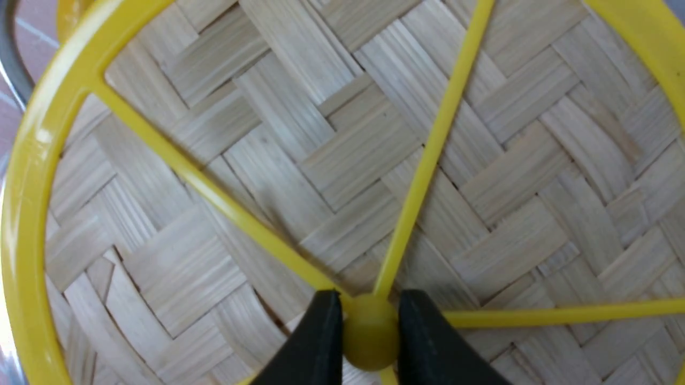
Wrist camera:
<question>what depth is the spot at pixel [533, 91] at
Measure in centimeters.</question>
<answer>around 13.3 cm</answer>
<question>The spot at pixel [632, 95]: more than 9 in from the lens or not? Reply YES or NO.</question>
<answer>NO</answer>
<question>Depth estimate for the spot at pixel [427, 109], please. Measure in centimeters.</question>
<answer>around 13.4 cm</answer>
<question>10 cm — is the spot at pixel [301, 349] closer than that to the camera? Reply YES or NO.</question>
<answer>YES</answer>
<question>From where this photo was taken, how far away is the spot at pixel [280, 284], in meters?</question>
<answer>around 0.135 m</answer>
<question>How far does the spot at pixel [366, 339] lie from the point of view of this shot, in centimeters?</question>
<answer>around 10.6 cm</answer>
